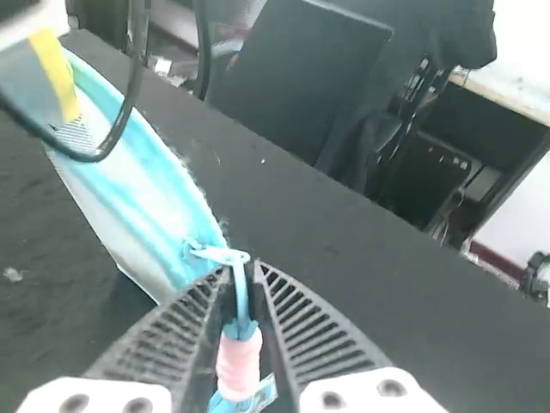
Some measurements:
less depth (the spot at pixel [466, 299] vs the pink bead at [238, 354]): the pink bead at [238, 354]
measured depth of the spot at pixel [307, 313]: 10 cm
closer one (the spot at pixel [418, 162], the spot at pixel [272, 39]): the spot at pixel [272, 39]
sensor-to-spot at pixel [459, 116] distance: 134 cm
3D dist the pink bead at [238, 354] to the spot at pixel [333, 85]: 67 cm
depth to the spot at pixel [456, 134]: 137 cm
